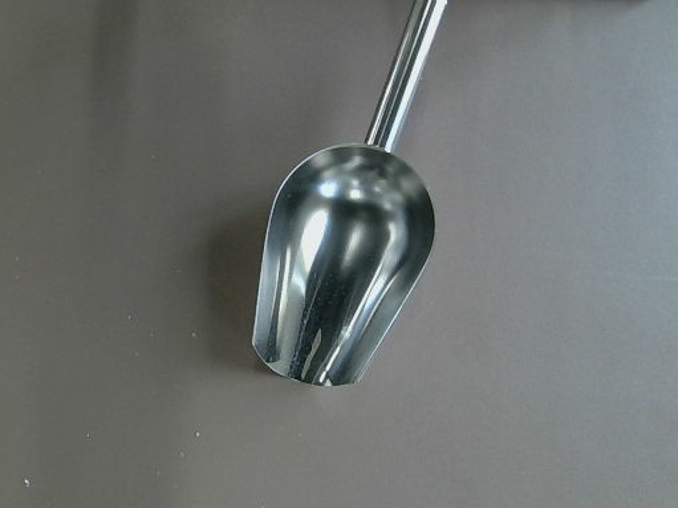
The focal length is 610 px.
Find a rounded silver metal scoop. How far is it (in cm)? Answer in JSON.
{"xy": [349, 243], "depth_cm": 37.2}
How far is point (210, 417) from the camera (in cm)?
39.0
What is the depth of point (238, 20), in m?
0.405
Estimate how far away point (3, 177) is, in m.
0.401
